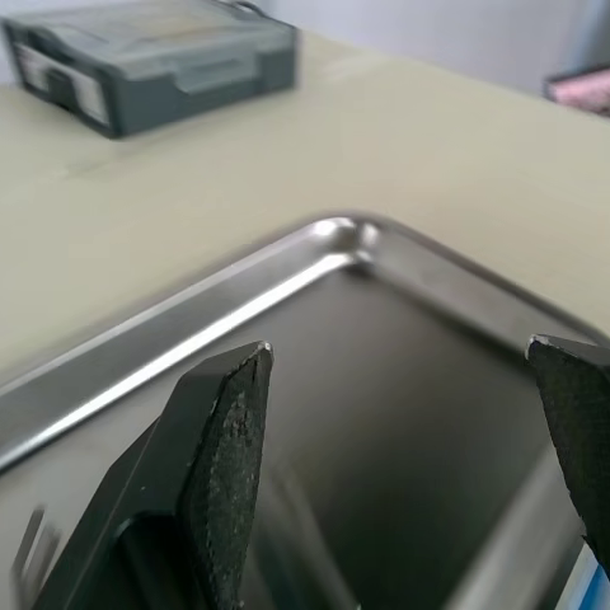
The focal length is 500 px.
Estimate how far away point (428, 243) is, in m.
0.294
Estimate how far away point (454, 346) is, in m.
0.268
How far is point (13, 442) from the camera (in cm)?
19.9
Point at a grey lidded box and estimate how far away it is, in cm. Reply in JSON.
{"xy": [149, 64], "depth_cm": 40.5}
